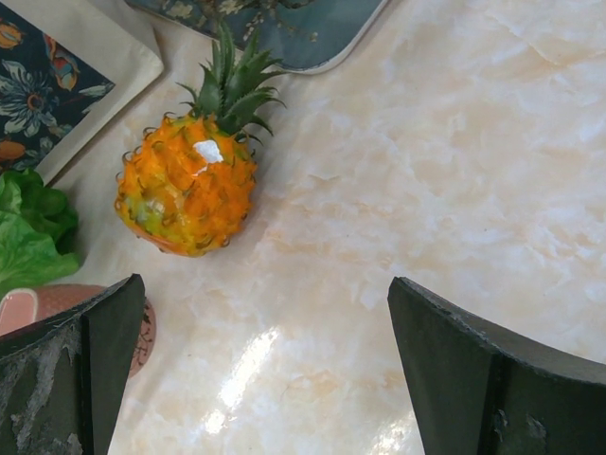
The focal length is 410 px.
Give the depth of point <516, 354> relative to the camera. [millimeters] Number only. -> 84
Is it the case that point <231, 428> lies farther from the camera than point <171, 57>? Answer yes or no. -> No.
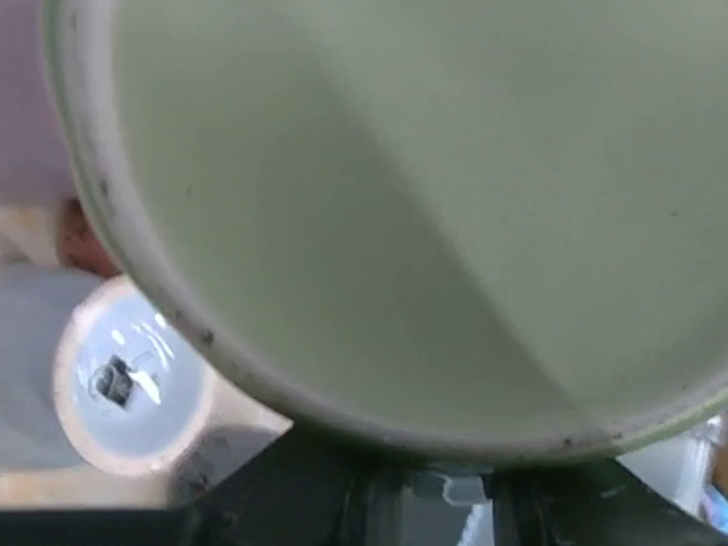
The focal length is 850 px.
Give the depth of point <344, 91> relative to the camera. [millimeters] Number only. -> 81
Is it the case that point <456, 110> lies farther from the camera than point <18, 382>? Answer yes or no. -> No.
